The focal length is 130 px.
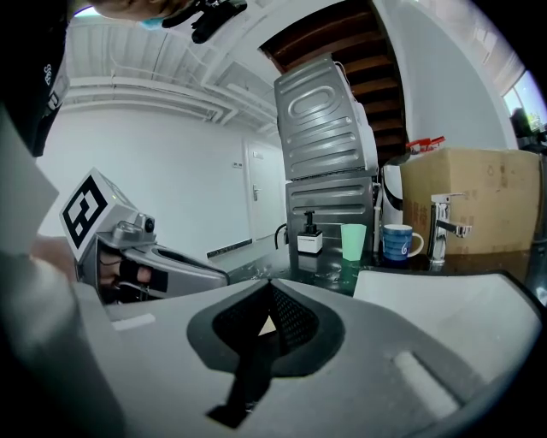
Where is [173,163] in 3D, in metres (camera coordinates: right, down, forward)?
(-1.354, -0.727, 1.453)

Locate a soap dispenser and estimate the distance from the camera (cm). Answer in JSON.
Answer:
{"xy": [308, 237], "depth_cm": 38.7}

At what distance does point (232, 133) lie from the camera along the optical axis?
208.7 cm

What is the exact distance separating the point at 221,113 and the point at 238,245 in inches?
86.26

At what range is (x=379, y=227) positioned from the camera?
1.706 ft

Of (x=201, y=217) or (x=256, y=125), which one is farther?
(x=256, y=125)

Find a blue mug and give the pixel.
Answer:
[397, 242]

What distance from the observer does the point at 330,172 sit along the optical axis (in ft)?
2.022

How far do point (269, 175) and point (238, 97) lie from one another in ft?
5.311

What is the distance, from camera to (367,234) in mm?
545

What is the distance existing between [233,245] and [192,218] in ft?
2.672

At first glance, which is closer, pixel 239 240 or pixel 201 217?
pixel 201 217

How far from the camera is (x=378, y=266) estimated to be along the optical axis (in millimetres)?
253

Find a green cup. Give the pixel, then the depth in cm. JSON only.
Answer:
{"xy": [353, 242], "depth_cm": 30.6}

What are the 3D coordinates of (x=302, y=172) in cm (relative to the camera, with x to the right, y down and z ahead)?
(17.4, -25.7, 71.8)

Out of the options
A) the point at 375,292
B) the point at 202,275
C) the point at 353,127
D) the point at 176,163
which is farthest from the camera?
the point at 176,163

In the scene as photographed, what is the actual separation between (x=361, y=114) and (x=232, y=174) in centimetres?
200.1

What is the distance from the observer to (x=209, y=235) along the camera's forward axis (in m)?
1.848

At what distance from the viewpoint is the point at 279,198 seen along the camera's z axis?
300.7 centimetres

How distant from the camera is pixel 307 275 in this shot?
280 mm

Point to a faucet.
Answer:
[443,224]
